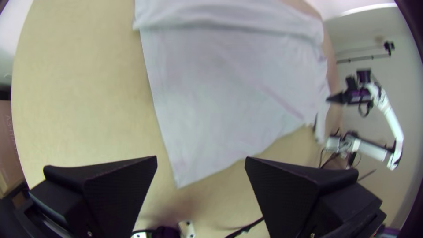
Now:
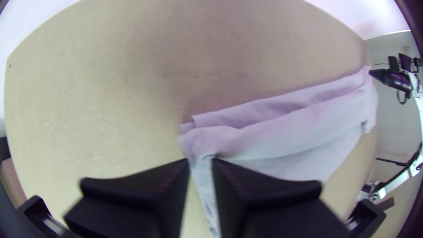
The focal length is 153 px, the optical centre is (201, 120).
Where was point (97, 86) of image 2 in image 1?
out of view
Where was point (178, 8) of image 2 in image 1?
out of view
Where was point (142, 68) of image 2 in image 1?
out of view
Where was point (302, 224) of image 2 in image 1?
on the gripper
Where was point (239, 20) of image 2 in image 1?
out of view
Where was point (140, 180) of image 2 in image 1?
on the gripper
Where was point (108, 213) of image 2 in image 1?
on the gripper
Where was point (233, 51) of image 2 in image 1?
out of view
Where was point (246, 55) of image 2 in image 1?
out of view
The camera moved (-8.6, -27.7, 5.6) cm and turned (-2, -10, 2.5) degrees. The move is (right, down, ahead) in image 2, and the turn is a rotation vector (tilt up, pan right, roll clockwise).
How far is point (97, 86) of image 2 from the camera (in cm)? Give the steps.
Match in image 1: out of view, so can't triangulate
Depth by eye ≈ 11.5 cm
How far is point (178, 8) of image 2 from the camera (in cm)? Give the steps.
Match in image 1: out of view, so can't triangulate
Depth by eye ≈ 12.6 cm
